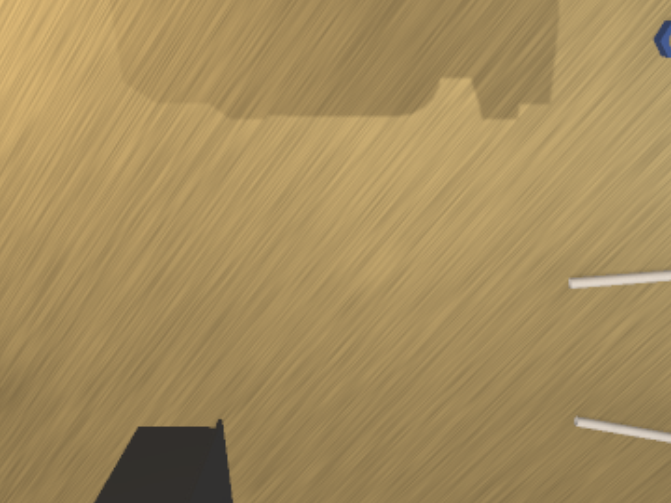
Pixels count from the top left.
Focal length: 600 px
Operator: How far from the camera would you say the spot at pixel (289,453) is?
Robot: 0.304 m
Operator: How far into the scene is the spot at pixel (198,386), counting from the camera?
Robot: 0.290 m
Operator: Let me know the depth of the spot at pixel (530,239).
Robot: 0.248 m
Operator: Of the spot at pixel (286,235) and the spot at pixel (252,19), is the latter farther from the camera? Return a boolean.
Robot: false
